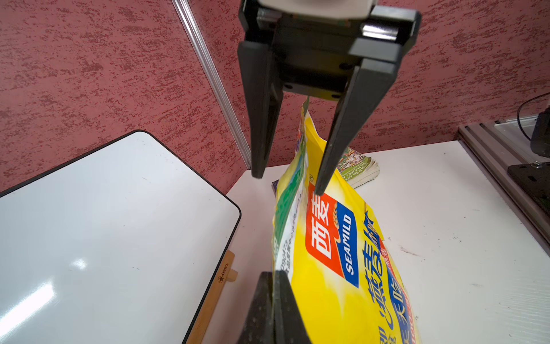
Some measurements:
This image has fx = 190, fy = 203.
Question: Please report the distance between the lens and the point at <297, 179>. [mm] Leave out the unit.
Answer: 140

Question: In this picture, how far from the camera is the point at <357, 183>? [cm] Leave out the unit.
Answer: 49.5

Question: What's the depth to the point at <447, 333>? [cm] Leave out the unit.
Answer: 23.2

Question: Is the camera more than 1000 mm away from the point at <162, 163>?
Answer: no

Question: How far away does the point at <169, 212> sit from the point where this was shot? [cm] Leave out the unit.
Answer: 37.1

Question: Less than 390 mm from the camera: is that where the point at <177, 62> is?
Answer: no

